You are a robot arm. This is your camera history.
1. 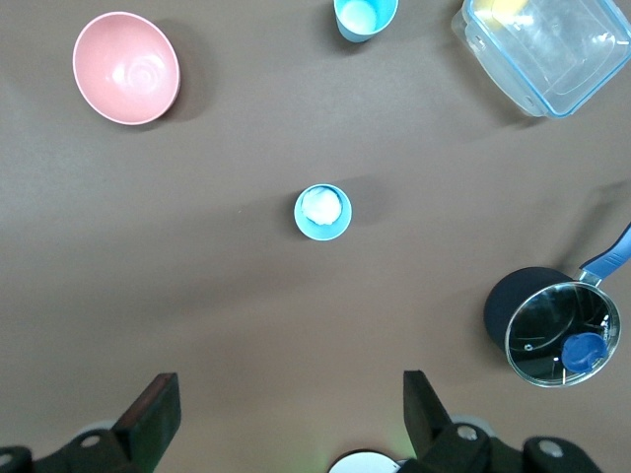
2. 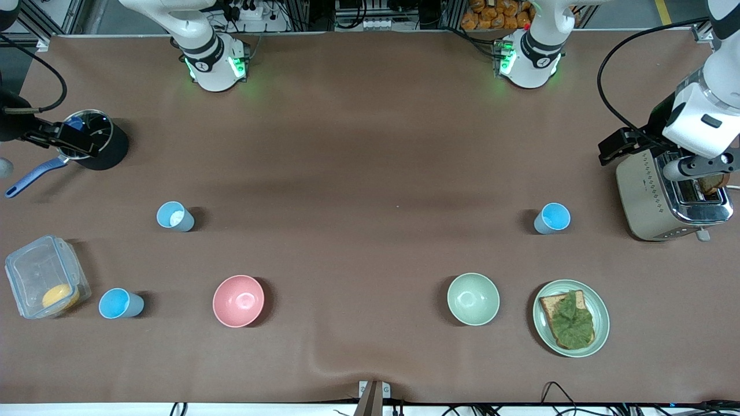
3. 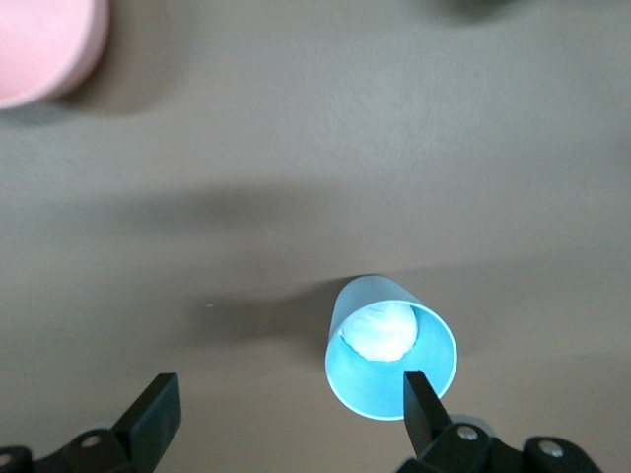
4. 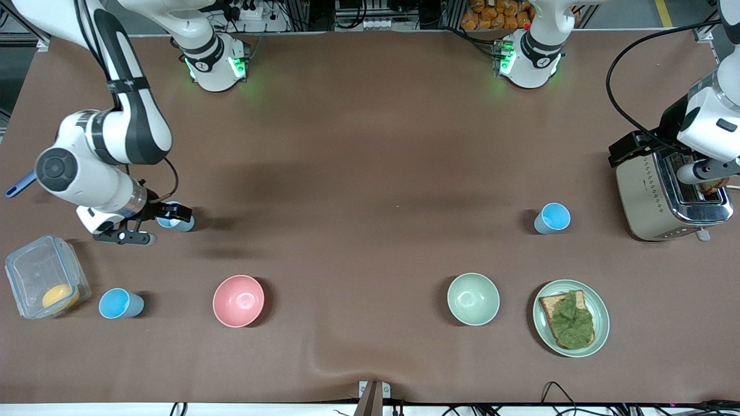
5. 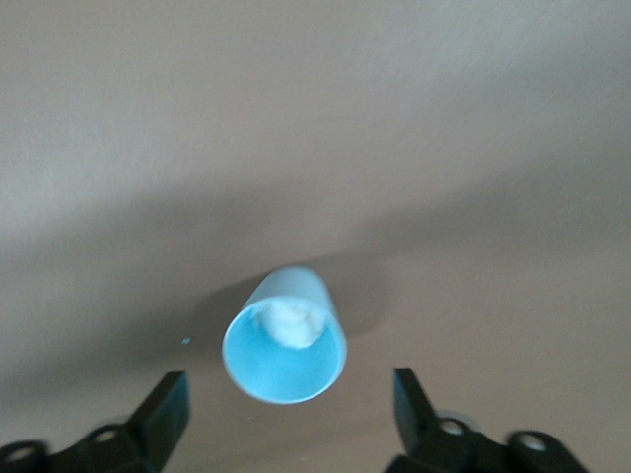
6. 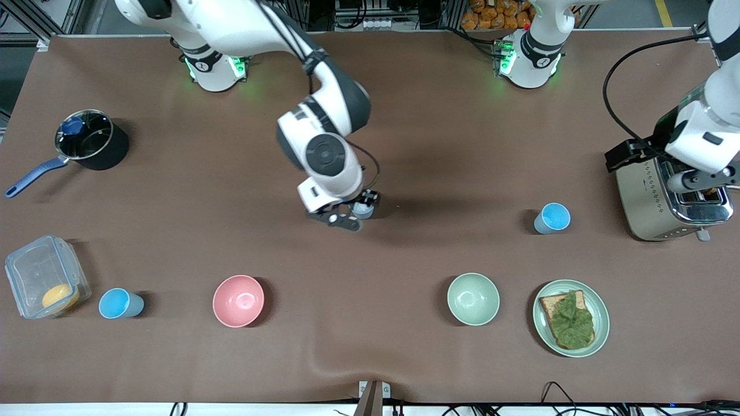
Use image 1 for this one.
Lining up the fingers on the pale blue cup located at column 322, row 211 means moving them 22 mm right and 52 mm up.
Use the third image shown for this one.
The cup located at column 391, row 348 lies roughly 126 mm from the fingertips.
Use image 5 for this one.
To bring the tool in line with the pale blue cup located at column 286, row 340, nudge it left.
